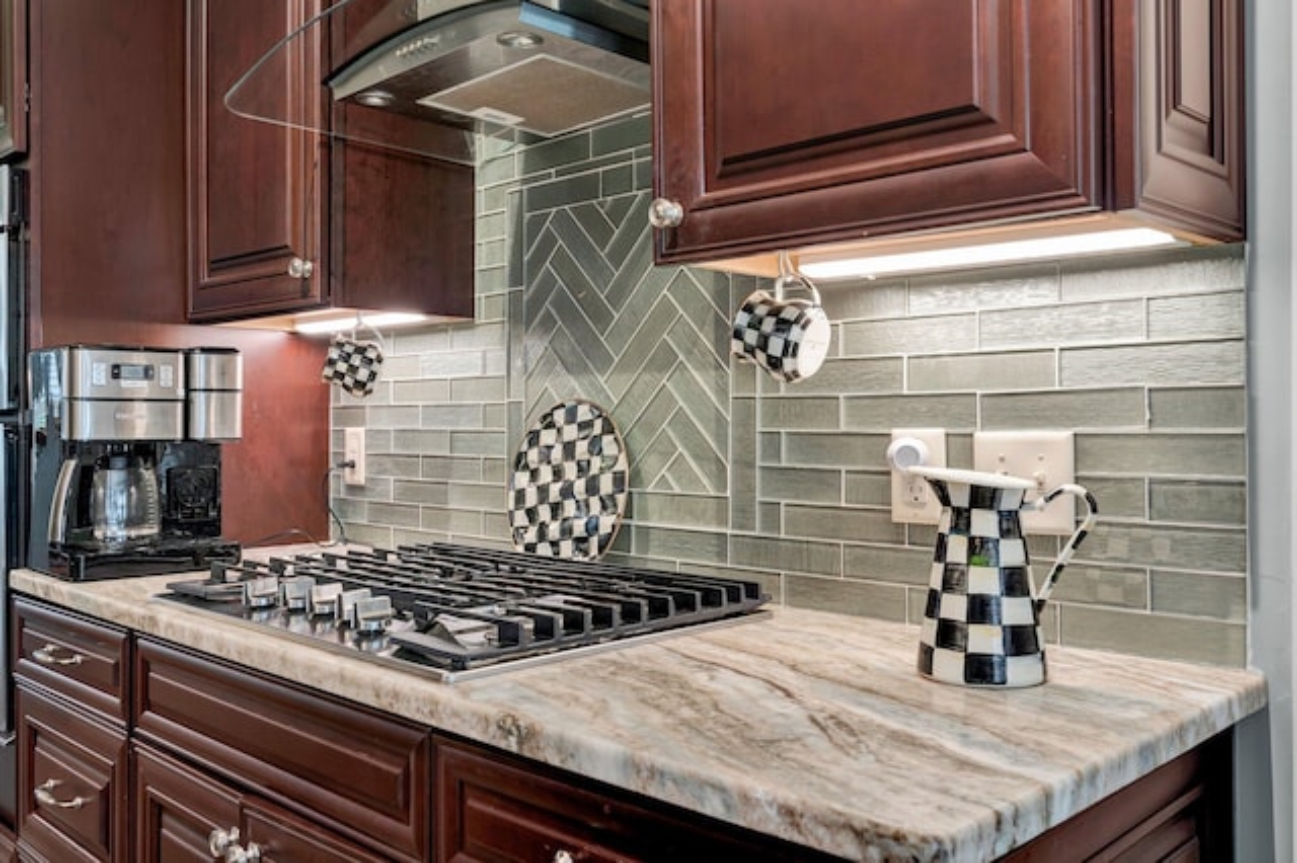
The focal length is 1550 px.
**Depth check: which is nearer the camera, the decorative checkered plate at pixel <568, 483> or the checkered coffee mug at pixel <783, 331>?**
the checkered coffee mug

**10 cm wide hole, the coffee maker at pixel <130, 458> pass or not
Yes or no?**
no

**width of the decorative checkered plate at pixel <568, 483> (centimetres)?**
roughly 23.8 cm

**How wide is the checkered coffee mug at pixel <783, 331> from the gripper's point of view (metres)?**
roughly 0.117 m

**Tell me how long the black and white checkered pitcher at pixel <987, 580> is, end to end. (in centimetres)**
roughly 22.0 cm

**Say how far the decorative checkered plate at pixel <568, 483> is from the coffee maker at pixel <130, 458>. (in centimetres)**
roughly 69.2 cm

